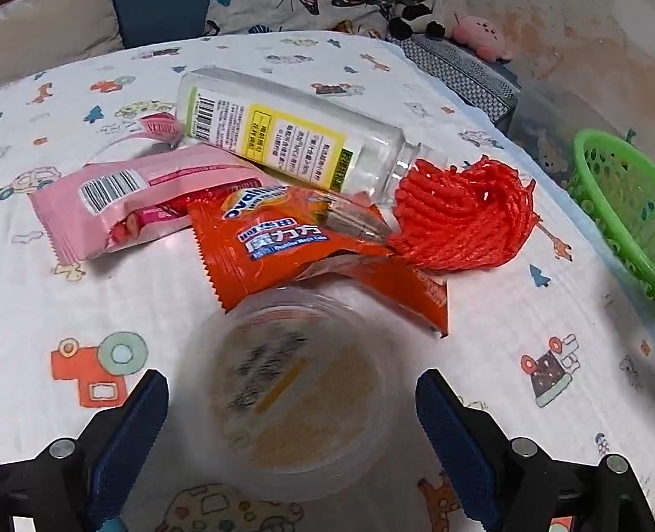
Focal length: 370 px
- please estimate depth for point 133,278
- 155mm
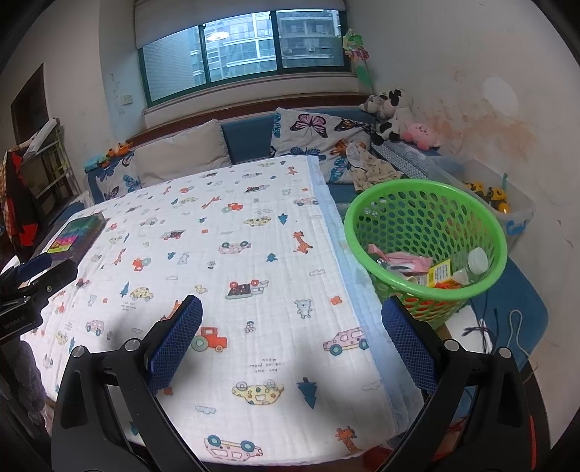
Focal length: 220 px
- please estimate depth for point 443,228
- 384mm
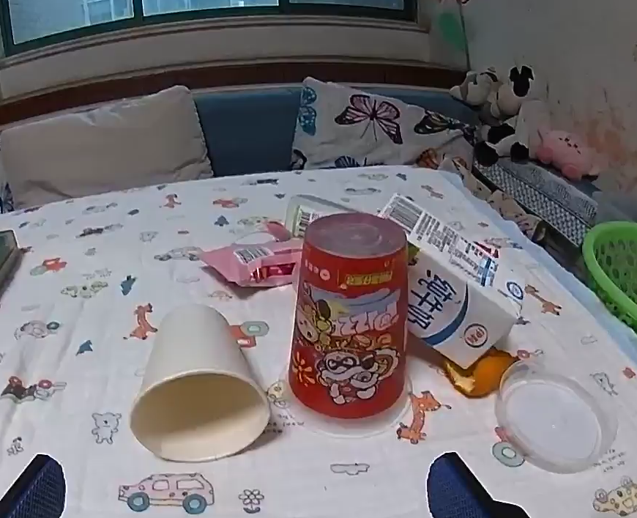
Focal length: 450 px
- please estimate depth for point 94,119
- 1117mm
